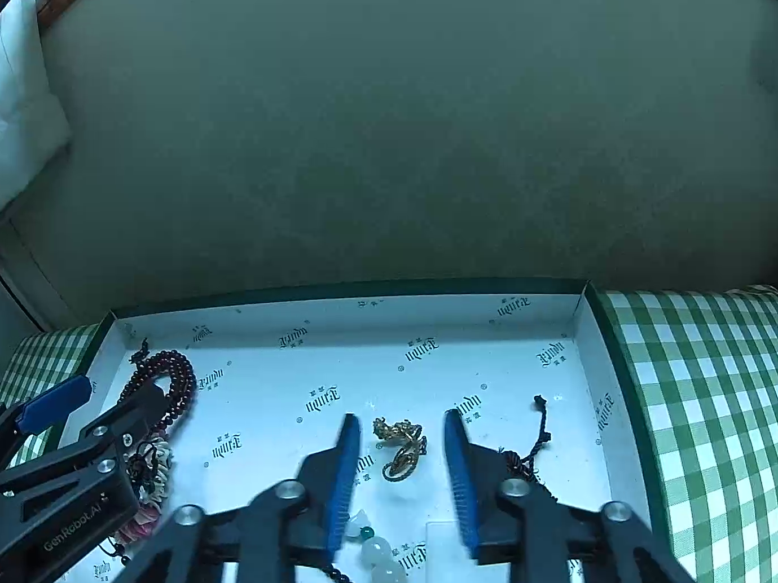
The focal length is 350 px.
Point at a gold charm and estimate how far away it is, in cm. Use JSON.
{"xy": [405, 433], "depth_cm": 15.4}
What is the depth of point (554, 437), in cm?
15.1
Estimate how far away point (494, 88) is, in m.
0.229
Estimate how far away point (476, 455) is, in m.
0.090
